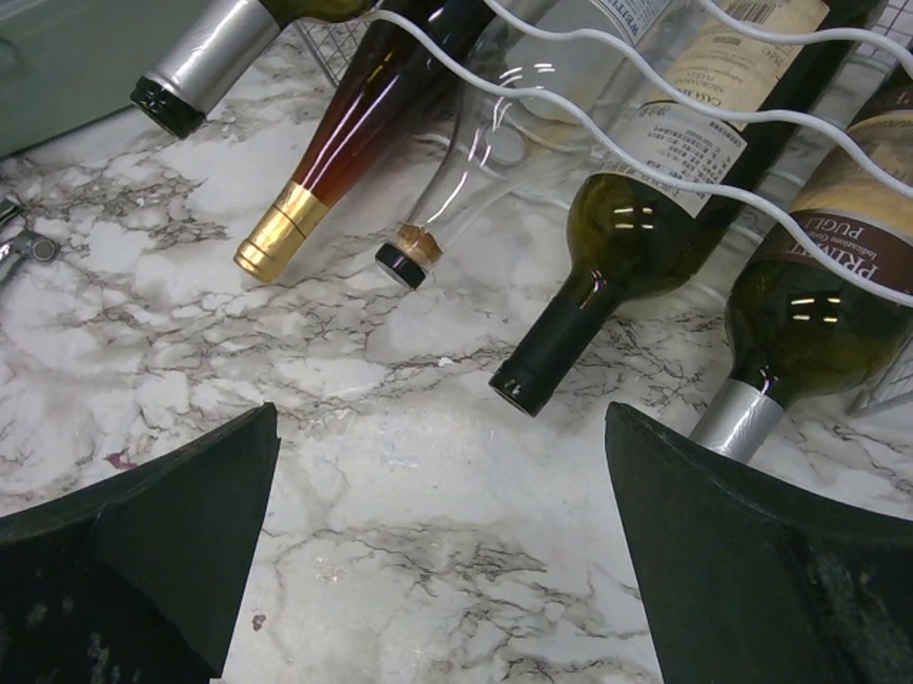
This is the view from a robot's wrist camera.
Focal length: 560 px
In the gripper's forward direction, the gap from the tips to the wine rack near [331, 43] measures 378 mm.
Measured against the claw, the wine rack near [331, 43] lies left.
